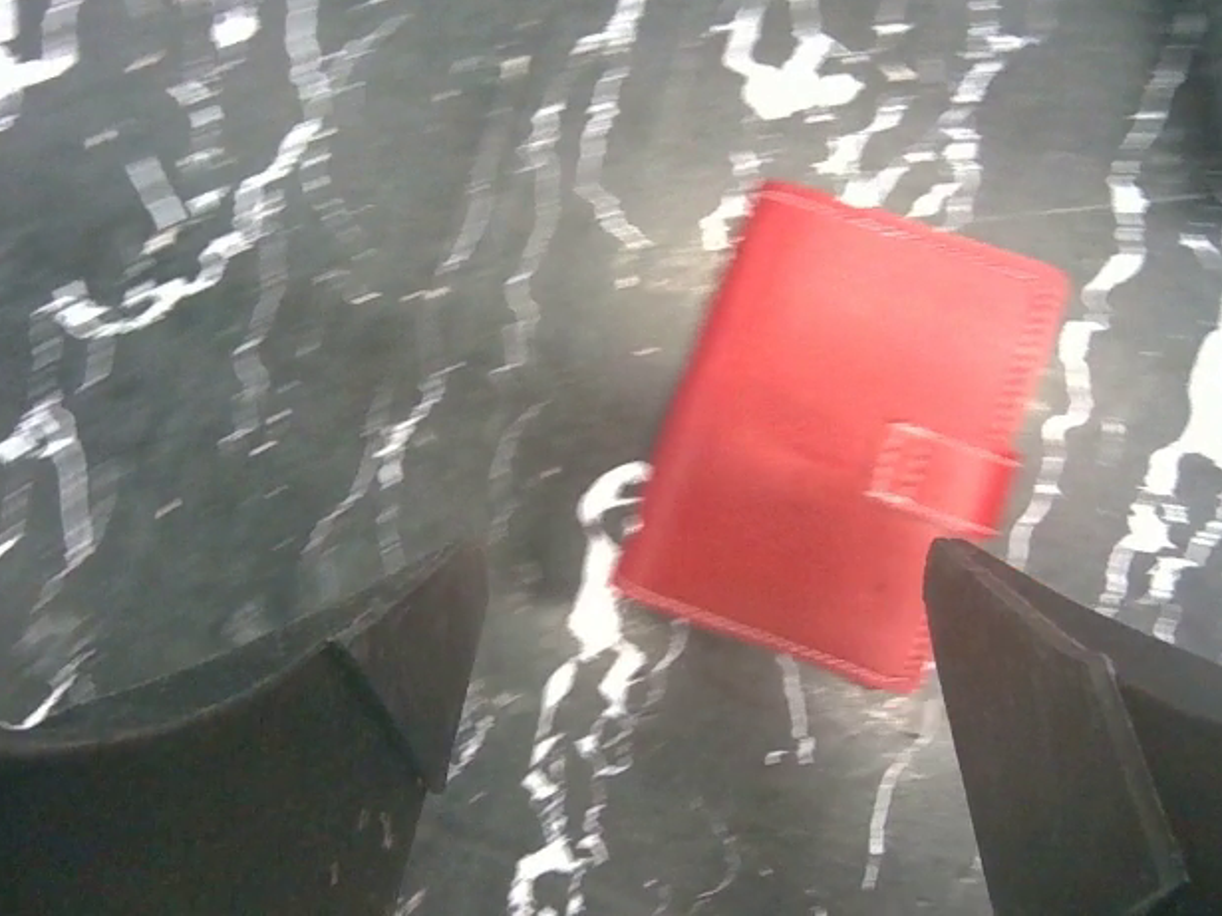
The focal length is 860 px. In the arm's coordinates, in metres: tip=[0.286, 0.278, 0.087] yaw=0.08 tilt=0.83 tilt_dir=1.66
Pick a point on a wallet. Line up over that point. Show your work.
Wallet: pixel (833, 459)
Going straight down, the gripper lands at: (705, 516)
Gap right in the image ~ 0.030 m
Gap up in the image ~ 0.014 m
Image right, in the arm's axes = (cos(yaw), sin(yaw)) = (cos(0.08), sin(0.08)) = (0.997, 0.080)
Image up, in the arm's axes = (-sin(yaw), cos(yaw)) = (-0.080, 0.997)
Move = gap right * image right + gap up * image up = 0.030 * (0.997, 0.080) + 0.014 * (-0.080, 0.997) = (0.029, 0.016) m
Goal = tip + move = (0.286, 0.278) + (0.029, 0.016) = (0.315, 0.294) m
Distance to move = sqrt(0.029**2 + 0.016**2) = 0.033 m
Already lined up (within 0.02 m)? 0.033 >= 0.02, so no
